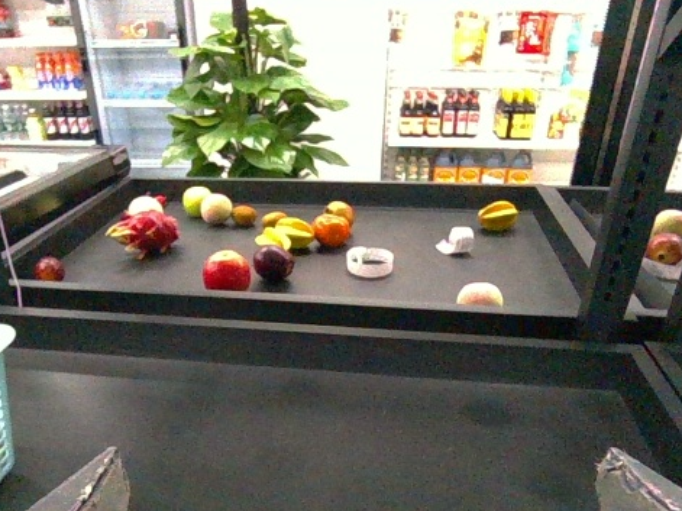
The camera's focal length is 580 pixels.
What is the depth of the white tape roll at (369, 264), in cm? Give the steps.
True span ≈ 9.9 cm
Edge pixels: (346, 261), (393, 265)
Span in pixels = sqrt((393 - 346)^2 + (265 - 261)^2) = 47 px
Depth = focal length * true span / span in pixels = 580 * 9.9 / 47 = 122.2 cm
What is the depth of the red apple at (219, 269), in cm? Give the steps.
True span ≈ 8.7 cm
Edge pixels: (203, 269), (249, 269)
Span in pixels = 249 - 203 = 46 px
Depth = focal length * true span / span in pixels = 580 * 8.7 / 46 = 109.7 cm
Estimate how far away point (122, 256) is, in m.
1.286
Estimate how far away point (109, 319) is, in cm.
91.9
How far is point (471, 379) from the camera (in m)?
0.863
